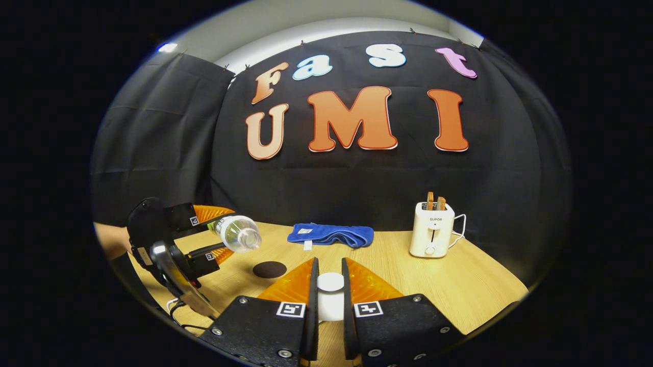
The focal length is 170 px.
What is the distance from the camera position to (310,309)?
0.069m

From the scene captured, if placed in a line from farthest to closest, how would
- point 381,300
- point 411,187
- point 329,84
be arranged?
point 329,84
point 411,187
point 381,300

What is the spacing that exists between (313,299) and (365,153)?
0.566 metres

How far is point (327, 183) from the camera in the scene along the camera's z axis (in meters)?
0.645

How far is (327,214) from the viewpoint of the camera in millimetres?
667

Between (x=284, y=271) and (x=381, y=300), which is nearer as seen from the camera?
(x=381, y=300)

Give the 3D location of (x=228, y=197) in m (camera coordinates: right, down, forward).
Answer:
(-0.587, 0.062, 0.832)

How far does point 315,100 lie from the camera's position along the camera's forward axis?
62.3 cm

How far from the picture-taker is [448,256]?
1.127ft

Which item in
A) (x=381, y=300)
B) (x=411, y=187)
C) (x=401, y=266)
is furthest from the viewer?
(x=411, y=187)

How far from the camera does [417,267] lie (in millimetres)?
329

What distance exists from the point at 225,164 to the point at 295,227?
621 mm

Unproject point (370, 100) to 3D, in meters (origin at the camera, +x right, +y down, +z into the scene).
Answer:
(0.169, -0.392, 0.541)

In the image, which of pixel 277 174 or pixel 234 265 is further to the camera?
pixel 277 174

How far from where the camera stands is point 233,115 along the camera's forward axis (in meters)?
0.843

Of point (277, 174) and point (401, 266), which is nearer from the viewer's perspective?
point (401, 266)

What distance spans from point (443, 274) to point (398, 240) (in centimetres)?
25.5

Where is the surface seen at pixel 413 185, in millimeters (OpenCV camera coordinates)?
(315, -8, 536)

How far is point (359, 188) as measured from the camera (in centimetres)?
60.7

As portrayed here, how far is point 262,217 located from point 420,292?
29.80 inches

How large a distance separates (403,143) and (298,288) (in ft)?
1.909

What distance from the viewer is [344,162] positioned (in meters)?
0.611

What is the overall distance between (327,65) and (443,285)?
1.065 meters
